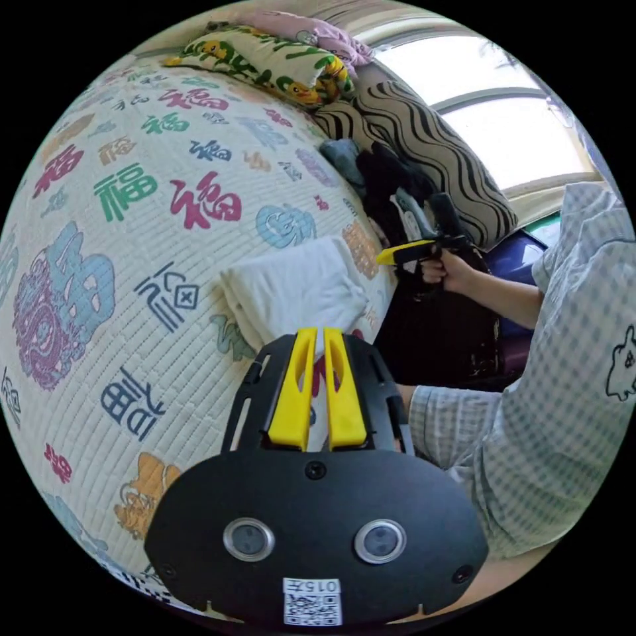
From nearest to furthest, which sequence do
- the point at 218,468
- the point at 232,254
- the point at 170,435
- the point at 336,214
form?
the point at 218,468 < the point at 170,435 < the point at 232,254 < the point at 336,214

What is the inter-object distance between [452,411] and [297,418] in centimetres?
42.2

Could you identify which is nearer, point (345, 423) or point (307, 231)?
point (345, 423)

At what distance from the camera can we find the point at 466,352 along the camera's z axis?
0.716 m

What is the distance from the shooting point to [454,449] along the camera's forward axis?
28.7cm

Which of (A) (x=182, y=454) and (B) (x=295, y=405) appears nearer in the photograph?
(B) (x=295, y=405)

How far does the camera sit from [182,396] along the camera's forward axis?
163 mm

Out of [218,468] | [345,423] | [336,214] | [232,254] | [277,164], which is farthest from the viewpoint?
[336,214]

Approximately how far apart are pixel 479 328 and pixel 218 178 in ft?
3.210

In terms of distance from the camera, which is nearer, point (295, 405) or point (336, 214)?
point (295, 405)

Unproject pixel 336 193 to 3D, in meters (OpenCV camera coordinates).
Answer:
(0.044, -0.395, 0.482)

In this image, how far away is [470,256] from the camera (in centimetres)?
64.7

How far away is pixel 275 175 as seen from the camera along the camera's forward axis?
0.318 m

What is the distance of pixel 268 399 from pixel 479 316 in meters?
0.860

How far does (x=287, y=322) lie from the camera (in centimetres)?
23.5

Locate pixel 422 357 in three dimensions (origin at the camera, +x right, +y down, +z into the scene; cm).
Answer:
(48.5, 16.3, 81.3)

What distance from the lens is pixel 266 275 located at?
22.8 centimetres

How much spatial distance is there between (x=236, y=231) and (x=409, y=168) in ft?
2.110

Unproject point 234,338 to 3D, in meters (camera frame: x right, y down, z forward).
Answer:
(-0.110, 0.019, 0.220)

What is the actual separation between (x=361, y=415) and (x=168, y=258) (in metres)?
0.252

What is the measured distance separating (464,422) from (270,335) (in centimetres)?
42.8

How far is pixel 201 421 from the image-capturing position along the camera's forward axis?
171 millimetres

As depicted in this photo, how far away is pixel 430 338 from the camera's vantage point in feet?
2.488
